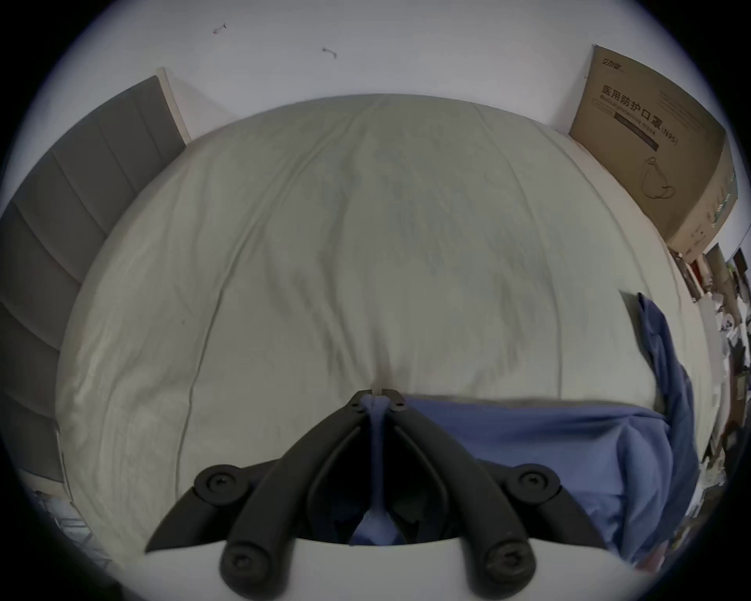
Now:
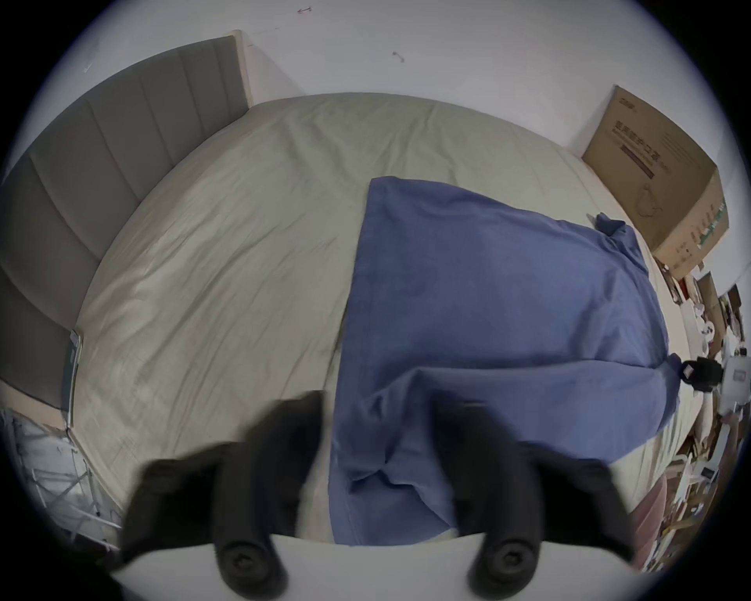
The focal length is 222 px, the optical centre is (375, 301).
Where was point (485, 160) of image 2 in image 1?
[423, 164]
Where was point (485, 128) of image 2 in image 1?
[438, 117]
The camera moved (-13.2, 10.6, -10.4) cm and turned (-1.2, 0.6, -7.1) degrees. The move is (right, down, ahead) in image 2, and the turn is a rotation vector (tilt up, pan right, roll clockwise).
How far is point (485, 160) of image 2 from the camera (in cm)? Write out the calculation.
In image 1: (423, 164)
Lens distortion: too large to triangulate
Depth by eye ≈ 33.3 cm
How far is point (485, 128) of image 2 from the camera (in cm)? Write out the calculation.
In image 1: (438, 117)
Lens distortion: too large to triangulate
Depth by eye ≈ 45.6 cm
